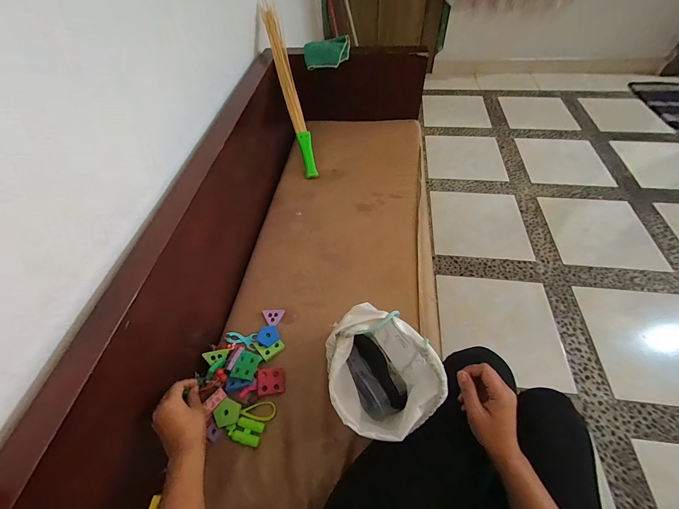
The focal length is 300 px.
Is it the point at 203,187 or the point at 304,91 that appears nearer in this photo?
the point at 203,187

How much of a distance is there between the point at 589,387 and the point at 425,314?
2.224 ft

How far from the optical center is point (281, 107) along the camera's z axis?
1.035 metres

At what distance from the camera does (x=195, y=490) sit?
40.5cm

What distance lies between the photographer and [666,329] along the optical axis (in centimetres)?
106.5

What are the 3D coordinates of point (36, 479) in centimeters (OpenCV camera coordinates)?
(-35.6, 26.5, 35.3)

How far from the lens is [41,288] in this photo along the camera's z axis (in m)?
0.416

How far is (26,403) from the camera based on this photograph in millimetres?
405

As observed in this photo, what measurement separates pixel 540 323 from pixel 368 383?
2.775 ft

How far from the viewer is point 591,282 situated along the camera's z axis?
118.9 cm

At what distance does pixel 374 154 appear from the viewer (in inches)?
43.93

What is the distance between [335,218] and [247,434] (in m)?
0.596

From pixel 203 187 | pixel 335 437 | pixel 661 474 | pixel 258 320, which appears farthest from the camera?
pixel 661 474

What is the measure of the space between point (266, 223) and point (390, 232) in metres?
0.377

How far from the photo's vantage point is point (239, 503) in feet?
1.691

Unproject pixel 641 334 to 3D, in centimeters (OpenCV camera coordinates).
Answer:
(108.7, 28.7, 107.7)

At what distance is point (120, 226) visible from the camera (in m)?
0.534

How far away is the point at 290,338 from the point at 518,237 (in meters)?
1.118

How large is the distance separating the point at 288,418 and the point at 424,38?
8.692 feet

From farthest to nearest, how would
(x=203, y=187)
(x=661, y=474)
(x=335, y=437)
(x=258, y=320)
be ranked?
(x=661, y=474), (x=258, y=320), (x=203, y=187), (x=335, y=437)

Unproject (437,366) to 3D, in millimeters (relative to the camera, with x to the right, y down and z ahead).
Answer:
(131, 150, 401)

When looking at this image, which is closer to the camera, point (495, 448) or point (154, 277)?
point (495, 448)
